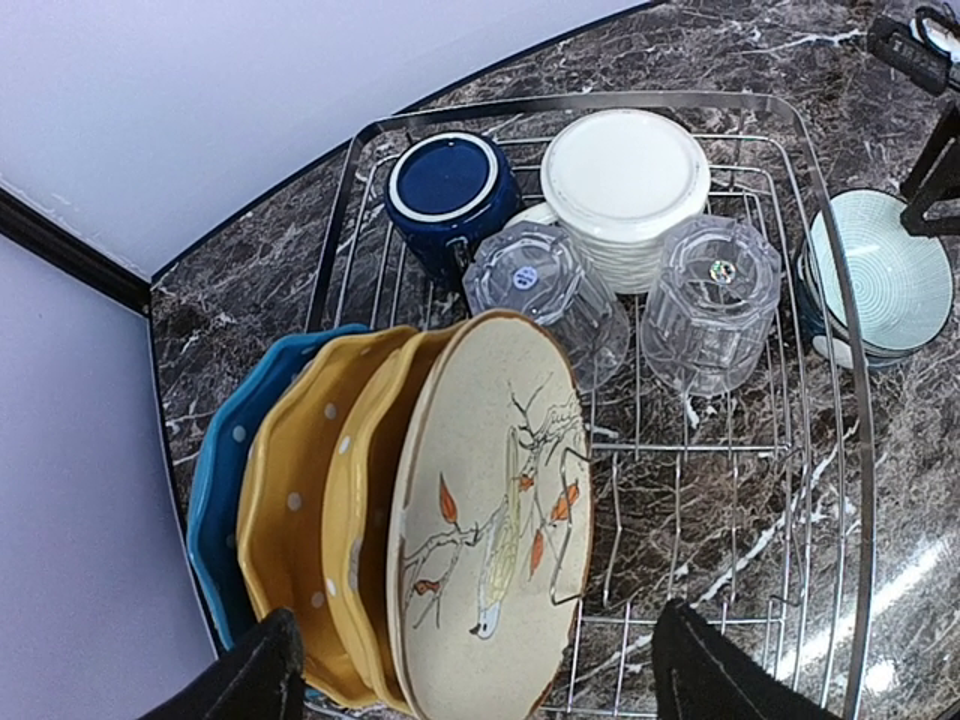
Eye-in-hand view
(1) Does moving the white bowl near x=902, y=276 to the image centre require increasing its x-coordinate?
Solution: No.
(2) Suppose two copies of the dish rack near x=735, y=498 slid sideways at the same speed in opposite directions. Which way, left or right, is the one that exits the photo last going?
Solution: Left.
